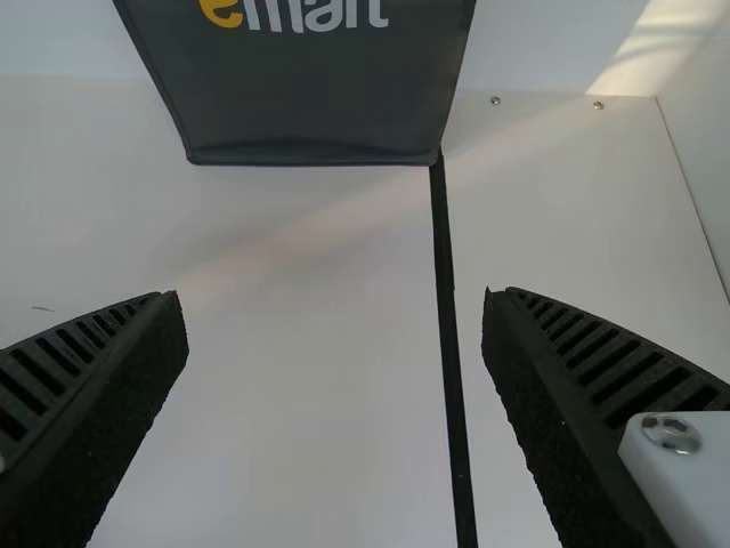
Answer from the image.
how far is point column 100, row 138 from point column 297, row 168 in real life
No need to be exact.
24 cm
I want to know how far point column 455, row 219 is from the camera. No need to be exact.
51 cm
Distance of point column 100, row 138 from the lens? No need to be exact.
53 cm
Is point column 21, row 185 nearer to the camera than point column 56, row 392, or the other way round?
point column 56, row 392
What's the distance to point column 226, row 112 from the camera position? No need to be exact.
45 cm
